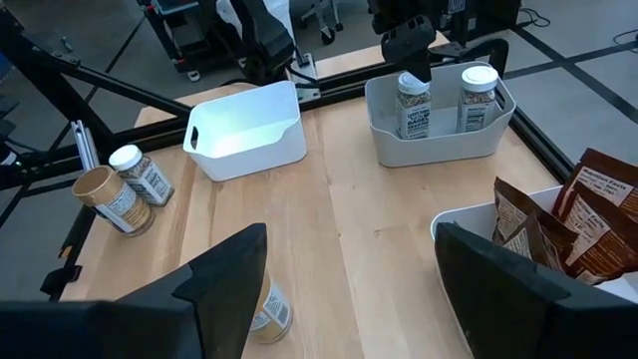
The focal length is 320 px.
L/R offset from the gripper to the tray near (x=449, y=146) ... 17.1 cm right
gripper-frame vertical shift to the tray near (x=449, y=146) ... 5.7 cm down
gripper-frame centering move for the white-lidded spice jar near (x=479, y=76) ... 20.3 cm right, 3.7 cm up
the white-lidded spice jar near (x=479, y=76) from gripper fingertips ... 41.2 cm
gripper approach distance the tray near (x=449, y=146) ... 34.7 cm
